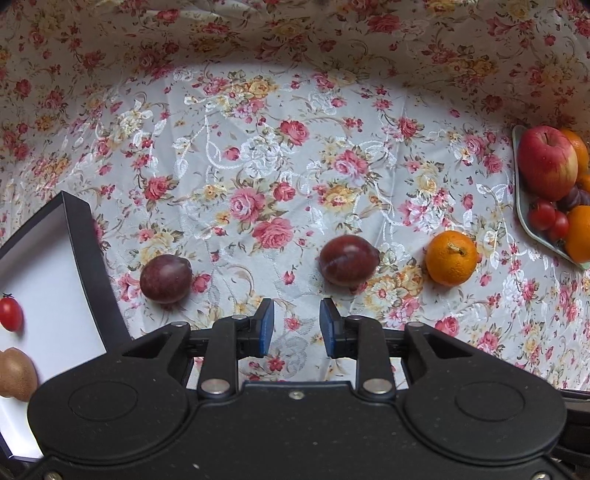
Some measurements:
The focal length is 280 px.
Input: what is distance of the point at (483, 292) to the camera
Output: 7.9 inches.
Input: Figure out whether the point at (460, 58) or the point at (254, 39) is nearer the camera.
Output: The point at (460, 58).
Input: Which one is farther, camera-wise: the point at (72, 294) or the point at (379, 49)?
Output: The point at (379, 49).
